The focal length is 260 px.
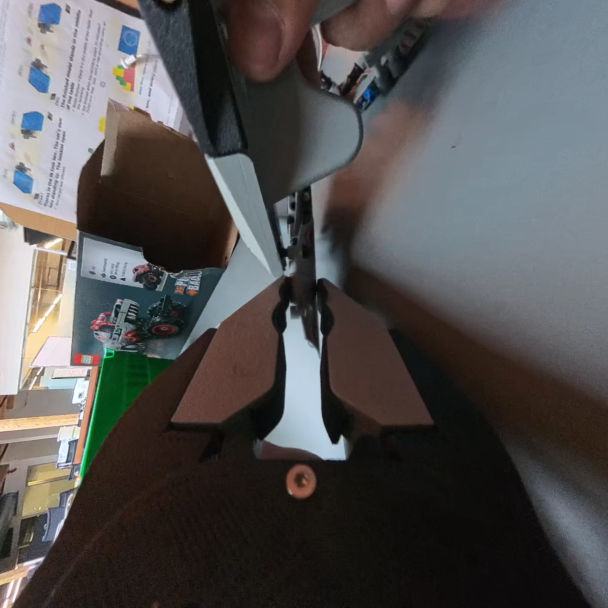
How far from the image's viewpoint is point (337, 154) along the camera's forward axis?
0.101 m

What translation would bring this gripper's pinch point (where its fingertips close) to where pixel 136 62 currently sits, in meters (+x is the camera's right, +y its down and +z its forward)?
(-0.223, -0.307, 0.188)

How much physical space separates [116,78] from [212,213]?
0.218 metres

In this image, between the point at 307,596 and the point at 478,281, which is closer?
the point at 307,596

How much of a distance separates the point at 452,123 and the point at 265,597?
0.522ft

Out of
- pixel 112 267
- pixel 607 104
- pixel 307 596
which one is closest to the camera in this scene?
pixel 307 596

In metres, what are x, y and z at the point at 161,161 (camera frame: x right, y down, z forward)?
(-0.159, -0.160, 0.286)

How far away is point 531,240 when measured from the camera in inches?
3.29

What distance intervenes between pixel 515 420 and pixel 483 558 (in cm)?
5.4

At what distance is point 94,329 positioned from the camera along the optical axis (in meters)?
0.335

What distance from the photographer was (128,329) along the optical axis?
13.88 inches

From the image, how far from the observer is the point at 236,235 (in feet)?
0.979

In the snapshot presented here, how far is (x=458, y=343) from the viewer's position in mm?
96

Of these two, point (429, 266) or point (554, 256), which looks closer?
point (554, 256)

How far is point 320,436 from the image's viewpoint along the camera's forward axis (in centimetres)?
14.5

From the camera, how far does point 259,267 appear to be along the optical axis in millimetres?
243

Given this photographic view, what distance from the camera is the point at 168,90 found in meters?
0.345

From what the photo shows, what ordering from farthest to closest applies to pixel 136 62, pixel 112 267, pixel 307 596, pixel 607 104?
pixel 136 62 → pixel 112 267 → pixel 607 104 → pixel 307 596

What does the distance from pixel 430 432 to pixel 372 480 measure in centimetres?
2.2

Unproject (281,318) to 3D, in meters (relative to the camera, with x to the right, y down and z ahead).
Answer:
(-0.010, 0.006, 0.113)

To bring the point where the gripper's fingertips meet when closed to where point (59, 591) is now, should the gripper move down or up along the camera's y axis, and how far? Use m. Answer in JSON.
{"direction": "down", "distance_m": 0.058}

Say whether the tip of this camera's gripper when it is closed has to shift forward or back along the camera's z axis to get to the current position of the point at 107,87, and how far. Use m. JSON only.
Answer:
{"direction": "forward", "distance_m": 0.190}

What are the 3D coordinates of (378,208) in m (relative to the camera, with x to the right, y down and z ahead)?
(0.040, -0.051, 0.138)

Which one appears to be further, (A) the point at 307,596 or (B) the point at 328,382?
(B) the point at 328,382

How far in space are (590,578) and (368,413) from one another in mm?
68

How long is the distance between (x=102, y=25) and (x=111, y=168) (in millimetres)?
228

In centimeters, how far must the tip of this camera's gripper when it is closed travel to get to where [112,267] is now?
23.8
